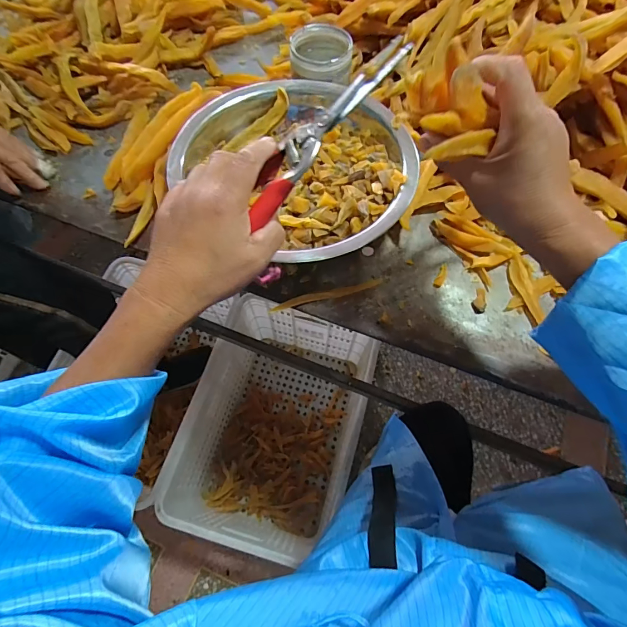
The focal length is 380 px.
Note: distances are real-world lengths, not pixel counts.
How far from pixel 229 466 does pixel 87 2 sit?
99.6cm

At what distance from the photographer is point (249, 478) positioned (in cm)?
100.5

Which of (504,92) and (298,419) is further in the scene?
(298,419)

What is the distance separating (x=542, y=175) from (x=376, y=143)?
0.255m

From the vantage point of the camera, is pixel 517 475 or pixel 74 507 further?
pixel 517 475

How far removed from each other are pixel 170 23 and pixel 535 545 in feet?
3.117

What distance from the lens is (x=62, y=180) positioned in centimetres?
50.6

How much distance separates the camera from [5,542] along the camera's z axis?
0.624 ft

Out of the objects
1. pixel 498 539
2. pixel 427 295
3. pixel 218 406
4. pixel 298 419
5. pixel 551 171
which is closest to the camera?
pixel 551 171

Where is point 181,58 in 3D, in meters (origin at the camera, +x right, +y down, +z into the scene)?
(-0.211, -0.408, 0.601)

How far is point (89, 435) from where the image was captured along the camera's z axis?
230mm

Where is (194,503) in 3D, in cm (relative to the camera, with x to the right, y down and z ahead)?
(-28.4, 45.3, 89.7)

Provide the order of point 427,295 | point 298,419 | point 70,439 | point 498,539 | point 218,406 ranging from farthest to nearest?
point 298,419 → point 218,406 → point 498,539 → point 427,295 → point 70,439

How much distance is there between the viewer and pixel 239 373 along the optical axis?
41.83 inches

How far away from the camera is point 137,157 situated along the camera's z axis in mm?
463

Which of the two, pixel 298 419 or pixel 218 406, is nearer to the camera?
pixel 218 406

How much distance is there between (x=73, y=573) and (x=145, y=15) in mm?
749

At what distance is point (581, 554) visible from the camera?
502 millimetres

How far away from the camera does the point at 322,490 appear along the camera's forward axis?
1.006 meters

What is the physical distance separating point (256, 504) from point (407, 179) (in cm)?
90.6

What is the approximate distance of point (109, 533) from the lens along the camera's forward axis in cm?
23.6

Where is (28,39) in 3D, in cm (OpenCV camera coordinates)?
(-45.3, -43.4, 59.6)

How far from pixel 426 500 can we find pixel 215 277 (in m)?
0.449
